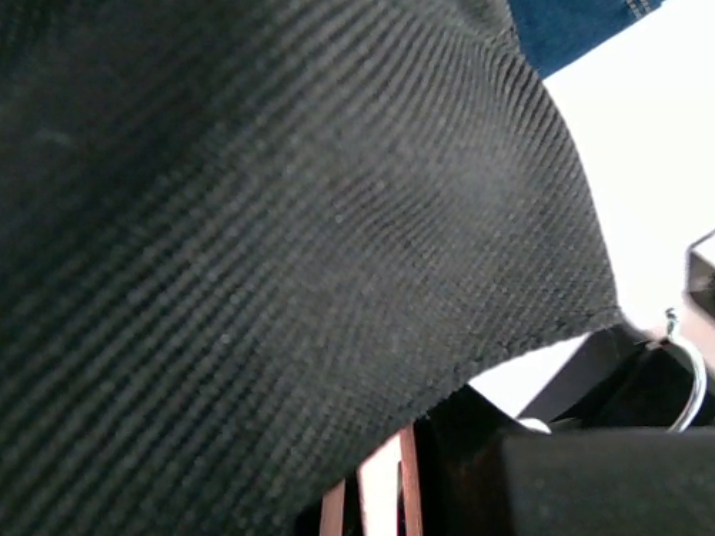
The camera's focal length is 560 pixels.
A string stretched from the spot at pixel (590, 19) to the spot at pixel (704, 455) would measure 0.382 m.
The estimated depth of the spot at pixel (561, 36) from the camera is 0.355 m.
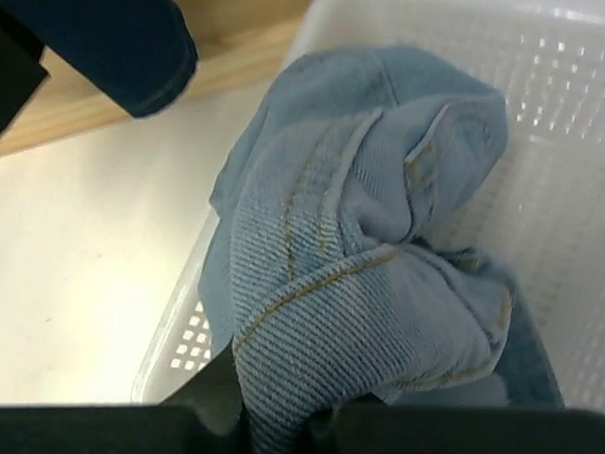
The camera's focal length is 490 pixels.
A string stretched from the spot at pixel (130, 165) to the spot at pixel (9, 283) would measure 0.183 m.
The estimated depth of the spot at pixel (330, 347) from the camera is 0.085 m.
